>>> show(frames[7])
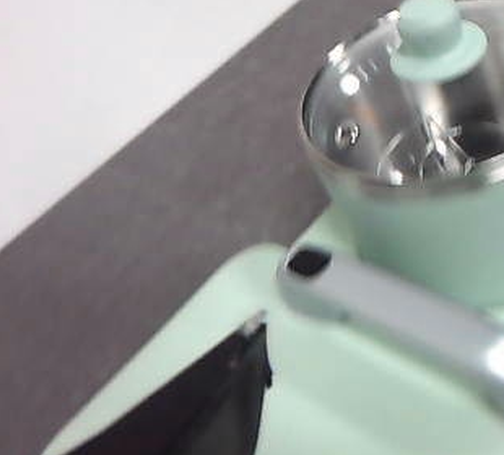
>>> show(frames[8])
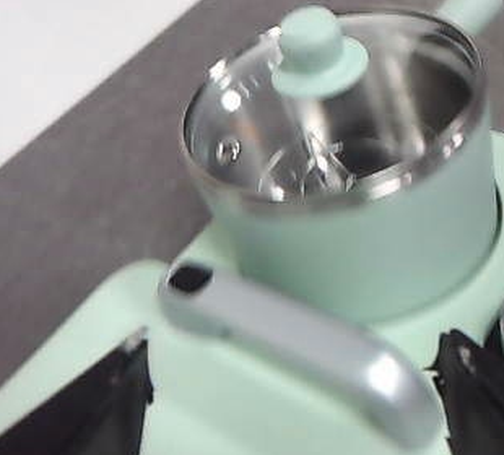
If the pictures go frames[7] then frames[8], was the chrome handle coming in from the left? No.
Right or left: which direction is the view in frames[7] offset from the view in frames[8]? Left.
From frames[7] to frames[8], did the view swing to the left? No.
